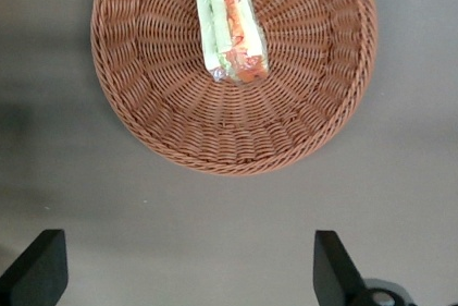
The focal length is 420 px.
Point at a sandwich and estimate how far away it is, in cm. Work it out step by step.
Pixel: (227, 10)
Endpoints: (198, 15), (253, 6)
Size in pixels = sqrt((253 - 198)^2 + (15 - 6)^2) = 56 px
Physical size: about 5.2 cm
Distance from the camera = focal length * physical size / size in pixels = 420 * 5.2 / 56 = 39.0 cm
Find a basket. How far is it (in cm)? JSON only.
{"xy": [136, 85], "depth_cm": 48.3}
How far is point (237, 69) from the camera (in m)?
0.367
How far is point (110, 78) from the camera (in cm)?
45.4
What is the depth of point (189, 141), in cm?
49.0
